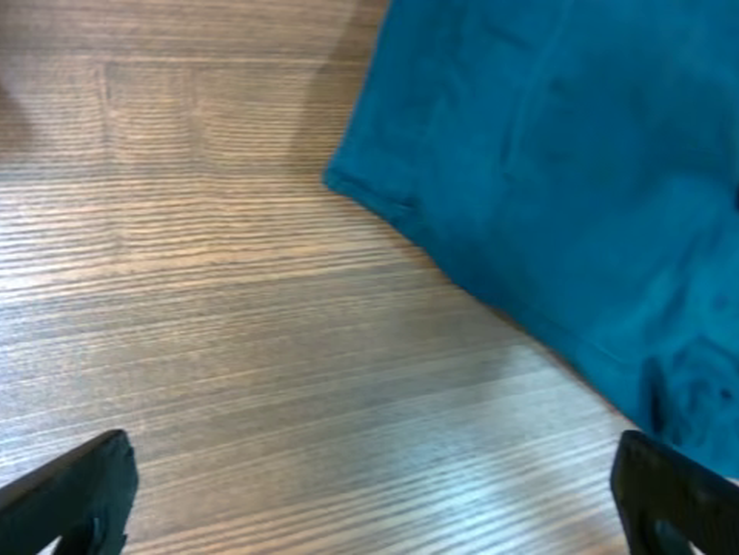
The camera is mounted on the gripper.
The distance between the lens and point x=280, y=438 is 26.2 cm.
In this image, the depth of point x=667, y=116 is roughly 35.8 cm.
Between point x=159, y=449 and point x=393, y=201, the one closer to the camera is point x=159, y=449.
